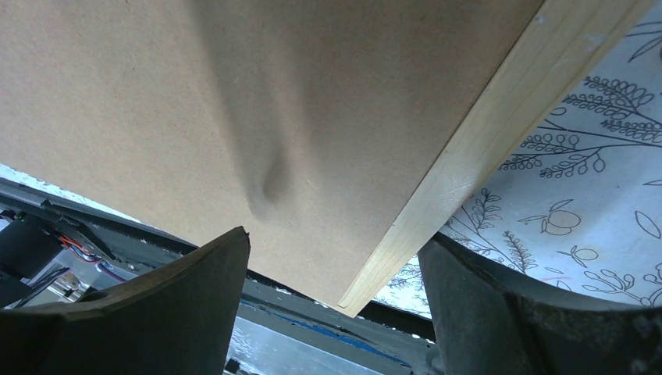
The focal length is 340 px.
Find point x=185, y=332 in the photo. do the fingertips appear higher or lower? higher
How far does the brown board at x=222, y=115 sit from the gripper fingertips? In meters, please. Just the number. 0.067
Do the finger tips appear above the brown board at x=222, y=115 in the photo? no
